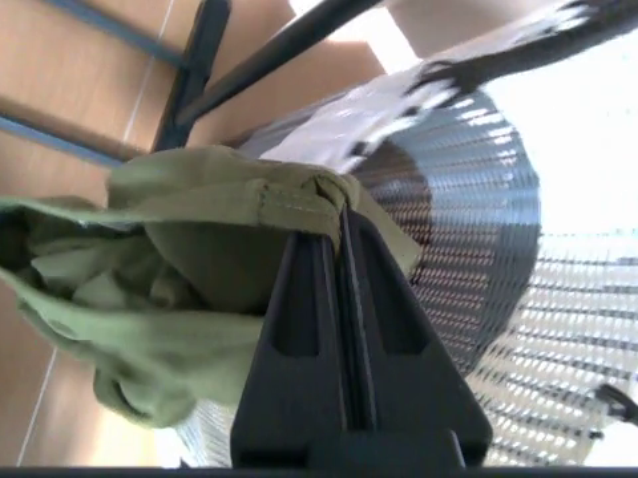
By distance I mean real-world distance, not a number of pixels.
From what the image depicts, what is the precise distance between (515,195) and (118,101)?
19.64 inches

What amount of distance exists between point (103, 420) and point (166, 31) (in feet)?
1.675

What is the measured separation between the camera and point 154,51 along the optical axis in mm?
525

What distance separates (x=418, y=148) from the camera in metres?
0.592

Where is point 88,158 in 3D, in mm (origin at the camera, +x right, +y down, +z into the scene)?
(-274, -96, 502)

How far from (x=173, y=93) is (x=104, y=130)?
0.319 feet

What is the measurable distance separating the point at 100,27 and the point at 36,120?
0.132 m

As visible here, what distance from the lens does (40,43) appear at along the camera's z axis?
46.1cm

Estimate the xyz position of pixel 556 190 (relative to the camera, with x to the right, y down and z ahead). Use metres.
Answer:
(0.275, -0.056, 0.510)

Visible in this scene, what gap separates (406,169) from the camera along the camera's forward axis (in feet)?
2.011

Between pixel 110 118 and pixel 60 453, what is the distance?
0.423 meters

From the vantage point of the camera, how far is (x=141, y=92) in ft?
1.719

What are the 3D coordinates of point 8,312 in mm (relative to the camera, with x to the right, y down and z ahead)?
(-358, 85, 480)

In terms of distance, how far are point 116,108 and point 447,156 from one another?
419mm

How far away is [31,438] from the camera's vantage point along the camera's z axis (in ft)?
1.659

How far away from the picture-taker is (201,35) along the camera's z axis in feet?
1.791

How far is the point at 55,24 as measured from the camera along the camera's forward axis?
46.6 centimetres

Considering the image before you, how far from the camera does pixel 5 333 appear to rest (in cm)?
48.0
